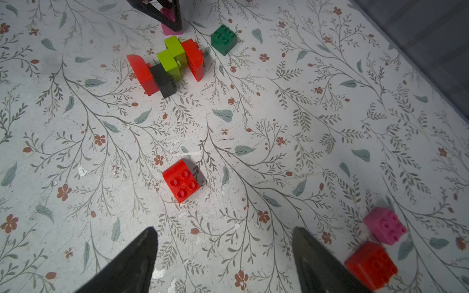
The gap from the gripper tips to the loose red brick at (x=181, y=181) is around 130 mm.
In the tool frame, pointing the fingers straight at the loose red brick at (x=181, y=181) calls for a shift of 60 mm to the left and 47 mm down.
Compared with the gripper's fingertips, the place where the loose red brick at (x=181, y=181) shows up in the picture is higher.
